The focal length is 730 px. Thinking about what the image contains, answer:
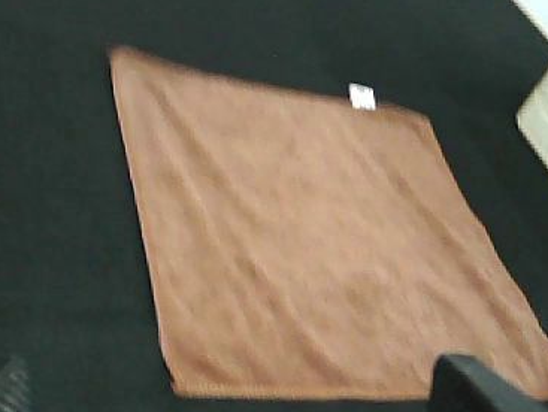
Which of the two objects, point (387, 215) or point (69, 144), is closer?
point (69, 144)

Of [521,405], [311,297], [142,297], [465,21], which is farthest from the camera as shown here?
[465,21]

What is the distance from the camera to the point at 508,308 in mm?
618

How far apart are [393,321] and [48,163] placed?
27.3 cm

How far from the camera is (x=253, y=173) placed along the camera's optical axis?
0.599 m

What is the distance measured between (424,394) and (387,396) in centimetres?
3.2

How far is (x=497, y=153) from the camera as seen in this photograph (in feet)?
2.640

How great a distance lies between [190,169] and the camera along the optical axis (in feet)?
1.870

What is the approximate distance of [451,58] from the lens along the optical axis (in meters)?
0.924

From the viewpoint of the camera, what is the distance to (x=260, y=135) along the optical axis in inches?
25.26

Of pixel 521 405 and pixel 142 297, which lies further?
pixel 142 297

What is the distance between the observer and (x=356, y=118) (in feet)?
2.392

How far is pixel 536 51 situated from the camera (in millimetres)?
1065

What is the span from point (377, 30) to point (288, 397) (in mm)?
557

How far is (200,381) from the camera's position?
435mm

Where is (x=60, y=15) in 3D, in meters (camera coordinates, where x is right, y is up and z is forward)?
(-0.187, 0.167, 0.640)

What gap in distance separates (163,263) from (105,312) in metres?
0.062

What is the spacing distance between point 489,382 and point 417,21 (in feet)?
2.968

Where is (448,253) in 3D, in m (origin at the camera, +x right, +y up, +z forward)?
(0.148, -0.040, 0.636)

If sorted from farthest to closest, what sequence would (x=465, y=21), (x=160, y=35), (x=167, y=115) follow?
(x=465, y=21), (x=160, y=35), (x=167, y=115)

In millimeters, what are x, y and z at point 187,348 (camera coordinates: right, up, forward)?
(-53, -88, 448)

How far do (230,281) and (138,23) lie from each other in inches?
11.91

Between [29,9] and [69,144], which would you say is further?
[29,9]
